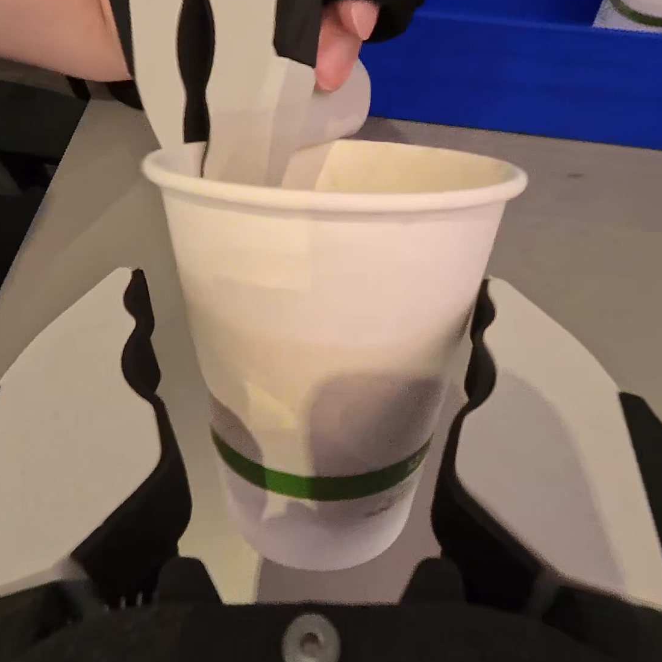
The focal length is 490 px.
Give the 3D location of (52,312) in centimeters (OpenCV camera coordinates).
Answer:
(-19.2, -1.4, 32.6)

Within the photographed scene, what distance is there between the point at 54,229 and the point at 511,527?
37.9cm

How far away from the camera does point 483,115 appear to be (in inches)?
14.80

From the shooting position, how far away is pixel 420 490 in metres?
0.295

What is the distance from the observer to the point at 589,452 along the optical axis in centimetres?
7.7

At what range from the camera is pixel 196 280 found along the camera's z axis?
0.107m

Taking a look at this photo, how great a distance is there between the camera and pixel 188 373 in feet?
1.030

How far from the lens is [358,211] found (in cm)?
8.2

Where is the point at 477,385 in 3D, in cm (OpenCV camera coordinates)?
(2.9, 1.0, 9.9)

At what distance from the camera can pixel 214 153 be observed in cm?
13.1

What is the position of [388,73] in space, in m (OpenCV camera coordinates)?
(0.041, -0.189, 0.347)

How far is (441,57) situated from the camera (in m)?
0.326

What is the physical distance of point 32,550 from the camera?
0.198 feet

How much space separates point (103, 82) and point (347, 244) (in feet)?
1.390
